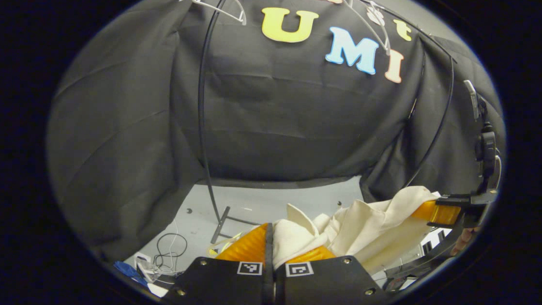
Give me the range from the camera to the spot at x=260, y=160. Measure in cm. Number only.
110.5
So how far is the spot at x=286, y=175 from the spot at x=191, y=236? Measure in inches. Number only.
35.0
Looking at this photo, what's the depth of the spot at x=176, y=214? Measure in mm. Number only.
909
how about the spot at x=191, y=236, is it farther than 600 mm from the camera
Yes.
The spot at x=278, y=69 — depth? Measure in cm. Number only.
74.4
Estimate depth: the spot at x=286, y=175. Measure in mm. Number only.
1204
